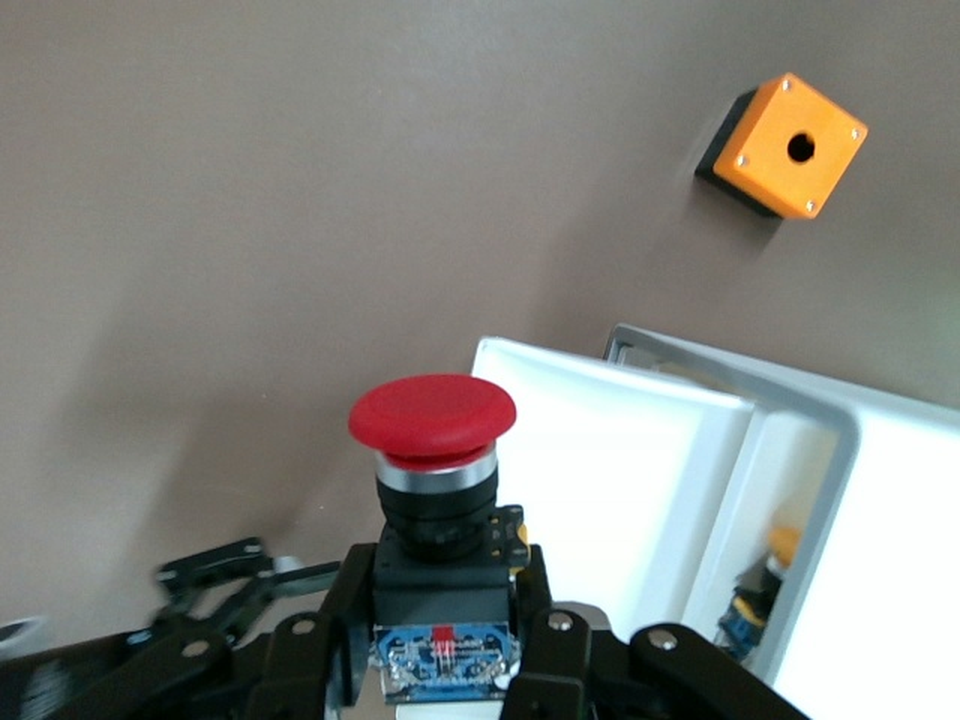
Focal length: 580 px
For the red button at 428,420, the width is 3.9 cm.
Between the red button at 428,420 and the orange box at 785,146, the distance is 40.1 cm.
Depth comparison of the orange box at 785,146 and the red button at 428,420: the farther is the orange box.
